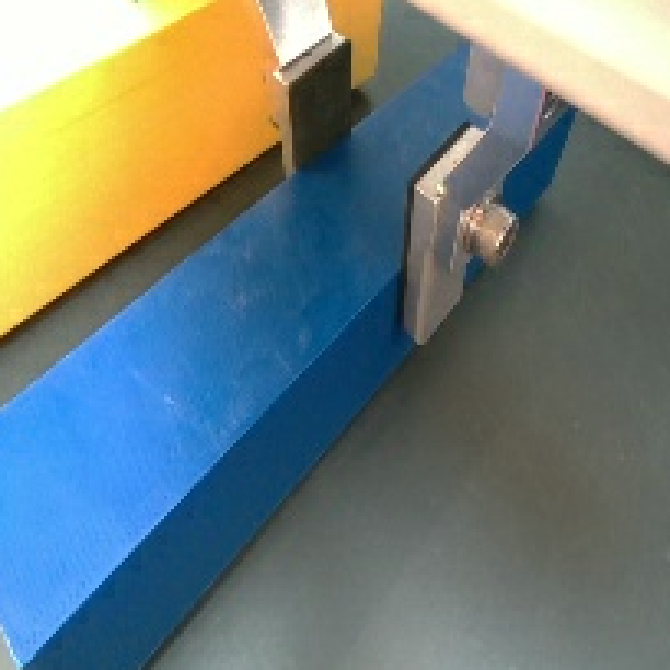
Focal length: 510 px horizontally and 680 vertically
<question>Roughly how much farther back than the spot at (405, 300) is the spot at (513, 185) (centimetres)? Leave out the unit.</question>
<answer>3.6</answer>
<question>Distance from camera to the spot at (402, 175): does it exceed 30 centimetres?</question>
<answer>no</answer>
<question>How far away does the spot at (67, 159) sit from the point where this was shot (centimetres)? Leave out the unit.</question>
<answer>14.5</answer>
